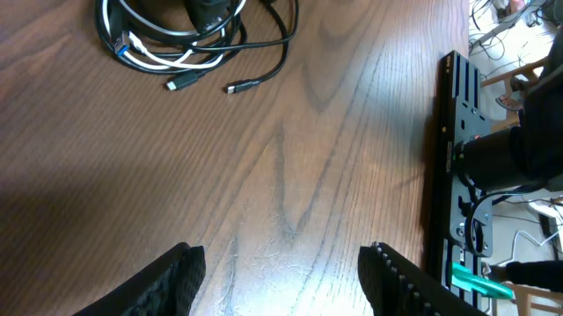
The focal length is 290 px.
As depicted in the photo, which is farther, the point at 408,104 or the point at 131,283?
the point at 408,104

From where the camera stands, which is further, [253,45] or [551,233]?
[551,233]

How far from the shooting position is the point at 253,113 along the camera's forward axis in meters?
0.269

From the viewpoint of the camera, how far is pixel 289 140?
27.8cm

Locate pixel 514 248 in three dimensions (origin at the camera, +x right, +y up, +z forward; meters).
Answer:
(1.478, -0.581, 1.812)

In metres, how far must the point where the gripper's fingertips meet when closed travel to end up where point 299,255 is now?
0.160

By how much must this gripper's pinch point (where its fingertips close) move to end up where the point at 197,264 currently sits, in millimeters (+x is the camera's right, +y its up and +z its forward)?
(-30, -4, 6)

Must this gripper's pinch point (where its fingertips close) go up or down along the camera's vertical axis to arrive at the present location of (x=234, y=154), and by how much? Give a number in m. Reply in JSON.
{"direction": "up", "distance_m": 0.037}

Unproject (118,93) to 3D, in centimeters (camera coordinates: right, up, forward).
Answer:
(-12.9, 5.1, 22.1)

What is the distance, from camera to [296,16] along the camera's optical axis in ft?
1.093

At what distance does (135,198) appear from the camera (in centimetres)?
20.4

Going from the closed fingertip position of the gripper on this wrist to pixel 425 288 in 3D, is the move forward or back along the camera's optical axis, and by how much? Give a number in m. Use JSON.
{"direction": "back", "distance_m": 0.030}

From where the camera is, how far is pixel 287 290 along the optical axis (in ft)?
0.761

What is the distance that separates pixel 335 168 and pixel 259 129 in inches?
3.44

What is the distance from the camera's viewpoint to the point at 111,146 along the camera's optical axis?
20.8cm

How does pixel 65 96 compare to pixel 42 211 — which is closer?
pixel 42 211

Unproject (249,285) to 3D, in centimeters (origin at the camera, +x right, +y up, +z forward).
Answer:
(-2.6, -9.9, 22.0)

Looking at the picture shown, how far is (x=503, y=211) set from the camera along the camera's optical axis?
6.184 ft

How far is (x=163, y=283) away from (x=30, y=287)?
0.506 feet

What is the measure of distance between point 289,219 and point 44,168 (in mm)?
182

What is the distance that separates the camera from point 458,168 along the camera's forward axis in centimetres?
33.0

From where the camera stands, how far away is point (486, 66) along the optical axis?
94.73 inches

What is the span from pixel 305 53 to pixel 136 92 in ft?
0.606

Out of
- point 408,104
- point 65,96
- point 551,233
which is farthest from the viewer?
point 551,233

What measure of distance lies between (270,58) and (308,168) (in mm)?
122

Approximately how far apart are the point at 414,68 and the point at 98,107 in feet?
1.296

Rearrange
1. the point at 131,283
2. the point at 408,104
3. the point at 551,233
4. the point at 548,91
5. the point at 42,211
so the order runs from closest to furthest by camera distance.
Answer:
the point at 131,283 → the point at 42,211 → the point at 548,91 → the point at 408,104 → the point at 551,233
